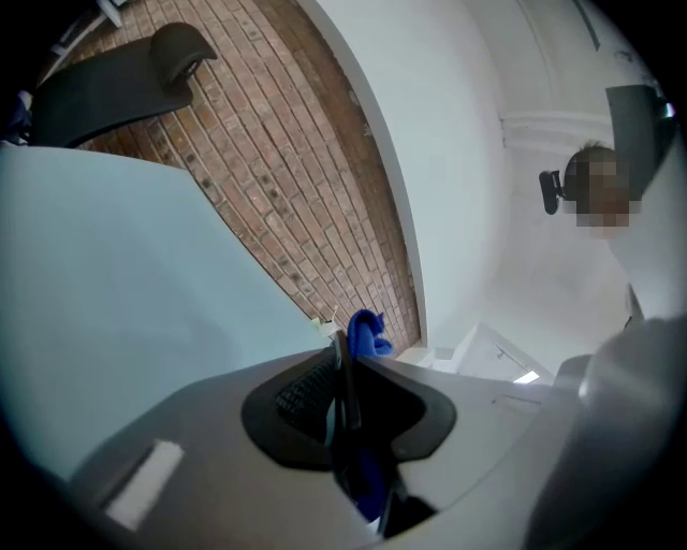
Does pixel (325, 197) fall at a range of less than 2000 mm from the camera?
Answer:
yes
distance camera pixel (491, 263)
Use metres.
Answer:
1.347 m
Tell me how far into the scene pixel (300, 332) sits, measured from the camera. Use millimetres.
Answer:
583 mm
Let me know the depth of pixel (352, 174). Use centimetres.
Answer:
63.1 cm
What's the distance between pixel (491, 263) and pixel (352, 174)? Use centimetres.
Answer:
169.6 cm
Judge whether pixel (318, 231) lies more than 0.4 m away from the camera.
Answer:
yes
